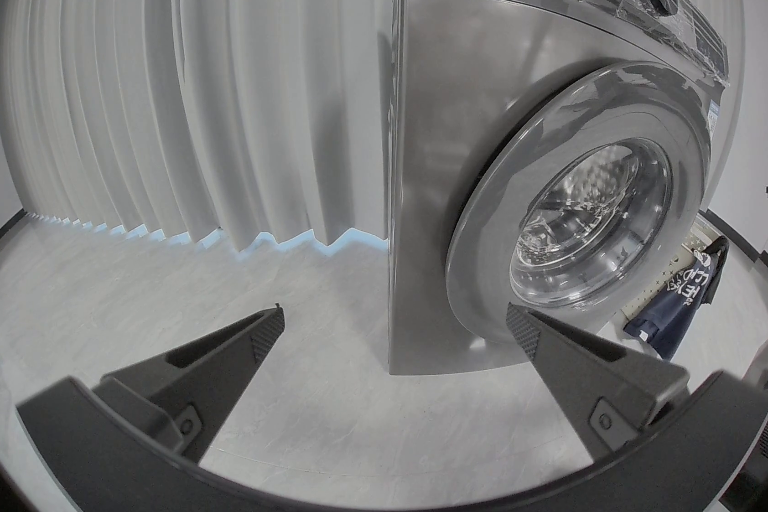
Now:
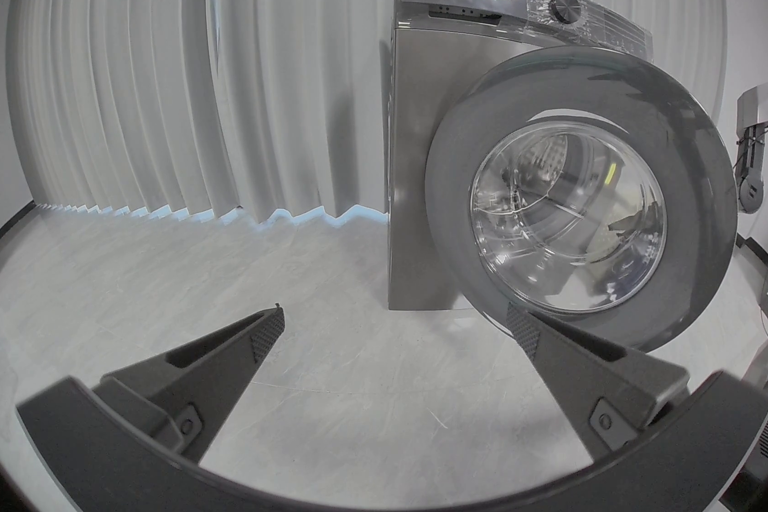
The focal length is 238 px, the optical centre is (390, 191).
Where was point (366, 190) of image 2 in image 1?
[363, 214]
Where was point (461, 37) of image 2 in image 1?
[524, 12]
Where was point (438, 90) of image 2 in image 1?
[480, 107]
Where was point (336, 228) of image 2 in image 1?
[327, 258]
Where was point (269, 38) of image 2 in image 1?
[241, 32]
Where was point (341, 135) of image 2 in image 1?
[331, 149]
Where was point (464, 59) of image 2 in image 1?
[529, 51]
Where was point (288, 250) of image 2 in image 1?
[271, 286]
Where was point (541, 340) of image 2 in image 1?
on the gripper
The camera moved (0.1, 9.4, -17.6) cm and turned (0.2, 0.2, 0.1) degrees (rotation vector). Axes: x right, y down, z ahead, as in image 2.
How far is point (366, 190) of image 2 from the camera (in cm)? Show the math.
In image 1: (363, 214)
Lens distortion: small
With the camera's turn undone = (363, 214) rotated by (-0.2, -0.2, -0.1) degrees = (362, 215)
Parallax in y = 215 - 190 = 25 px
Pixels from centre = 215 - 191 = 24 px
Depth = (focal length * move down - pixels from centre * move ahead) / parallax = (238 * 9.4 - 24 * (-17.6)) / 25 = (2237.2 - (-422.4)) / 25 = 2659.6 / 25 = 106.4 cm
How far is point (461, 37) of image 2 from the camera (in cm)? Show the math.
In image 1: (524, 12)
Lens distortion: too large to triangulate
Estimated depth ≈ 33.6 cm
